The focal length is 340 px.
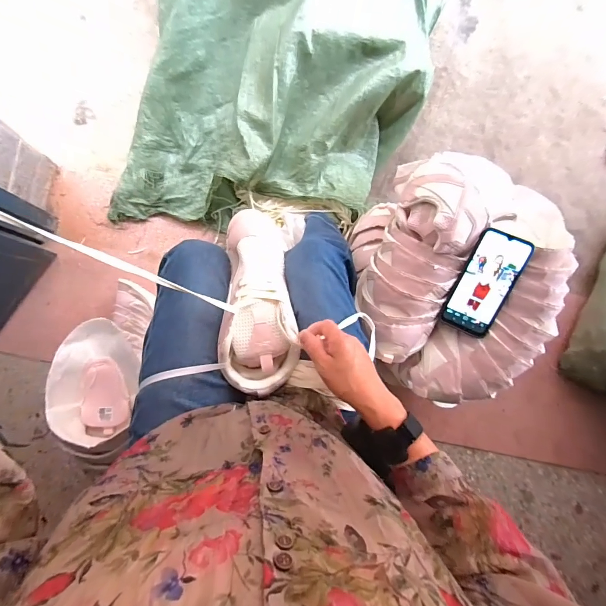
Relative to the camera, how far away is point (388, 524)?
0.240 meters

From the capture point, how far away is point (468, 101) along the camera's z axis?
1111 millimetres

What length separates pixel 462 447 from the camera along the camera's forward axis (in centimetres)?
94.4

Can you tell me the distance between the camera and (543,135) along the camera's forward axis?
3.814ft

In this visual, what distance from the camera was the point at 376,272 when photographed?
1.846 feet

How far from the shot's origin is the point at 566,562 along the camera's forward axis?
982 mm

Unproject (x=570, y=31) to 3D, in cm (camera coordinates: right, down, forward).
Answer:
(88.1, -89.6, 110.7)

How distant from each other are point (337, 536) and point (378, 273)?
0.408m

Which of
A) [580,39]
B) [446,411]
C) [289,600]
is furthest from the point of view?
[580,39]

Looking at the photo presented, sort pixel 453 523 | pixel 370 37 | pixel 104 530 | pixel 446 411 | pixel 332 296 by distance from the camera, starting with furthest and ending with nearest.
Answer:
pixel 446 411, pixel 370 37, pixel 332 296, pixel 453 523, pixel 104 530

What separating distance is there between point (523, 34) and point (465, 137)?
1.239ft

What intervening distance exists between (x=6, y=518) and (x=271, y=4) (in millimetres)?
991

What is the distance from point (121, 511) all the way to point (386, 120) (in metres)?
0.929

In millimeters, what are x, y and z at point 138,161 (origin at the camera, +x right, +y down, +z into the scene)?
(-409, -352, 836)

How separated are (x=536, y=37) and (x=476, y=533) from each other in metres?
1.462

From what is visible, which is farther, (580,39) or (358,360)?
(580,39)

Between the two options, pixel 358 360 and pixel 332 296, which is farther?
pixel 332 296

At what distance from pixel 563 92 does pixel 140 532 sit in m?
1.583

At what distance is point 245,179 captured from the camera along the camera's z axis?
0.755 metres

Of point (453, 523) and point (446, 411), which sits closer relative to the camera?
point (453, 523)

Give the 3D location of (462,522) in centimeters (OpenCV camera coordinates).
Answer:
(14.6, 20.1, 30.8)

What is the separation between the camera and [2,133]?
698mm

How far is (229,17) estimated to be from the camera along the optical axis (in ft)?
2.567
